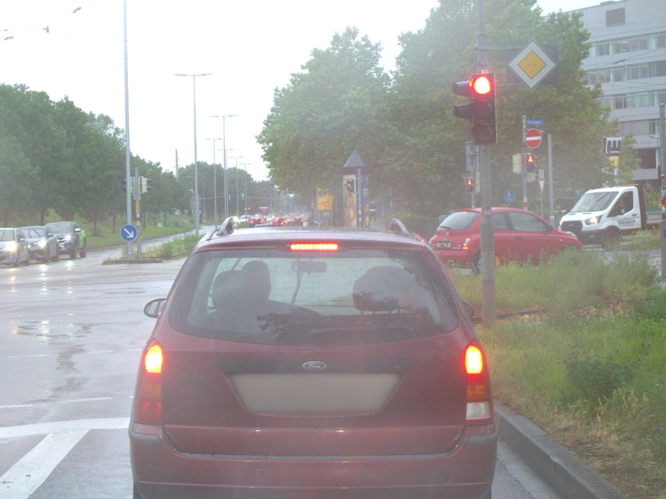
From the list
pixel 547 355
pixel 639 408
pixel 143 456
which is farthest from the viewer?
pixel 547 355

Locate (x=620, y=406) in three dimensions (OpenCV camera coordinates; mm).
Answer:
(1857, 1008, 9508)

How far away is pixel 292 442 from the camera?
19.9 ft

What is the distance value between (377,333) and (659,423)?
11.5 ft

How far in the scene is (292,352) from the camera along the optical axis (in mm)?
6116

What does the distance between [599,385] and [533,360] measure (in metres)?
2.65

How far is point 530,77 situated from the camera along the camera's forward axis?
1672 centimetres

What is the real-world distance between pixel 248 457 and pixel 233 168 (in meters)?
1.20

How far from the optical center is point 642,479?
25.9 feet

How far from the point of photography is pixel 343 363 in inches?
239

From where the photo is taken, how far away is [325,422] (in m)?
6.07

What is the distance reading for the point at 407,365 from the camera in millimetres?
6112

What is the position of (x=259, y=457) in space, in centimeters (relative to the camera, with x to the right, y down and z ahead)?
(-31, 86, 607)

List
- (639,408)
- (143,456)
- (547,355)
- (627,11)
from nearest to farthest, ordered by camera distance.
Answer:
(143,456), (627,11), (639,408), (547,355)

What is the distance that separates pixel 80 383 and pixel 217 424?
60 cm

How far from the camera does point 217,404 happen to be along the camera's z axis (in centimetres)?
613

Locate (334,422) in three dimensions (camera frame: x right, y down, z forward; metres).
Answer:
(0.01, 0.71, 6.06)

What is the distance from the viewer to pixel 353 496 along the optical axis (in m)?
6.07

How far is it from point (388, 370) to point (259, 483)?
0.71 m

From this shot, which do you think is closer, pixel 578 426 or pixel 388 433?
pixel 388 433

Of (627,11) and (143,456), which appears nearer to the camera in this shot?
(143,456)

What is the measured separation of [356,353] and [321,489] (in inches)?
22.8

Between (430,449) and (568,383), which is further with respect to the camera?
(568,383)
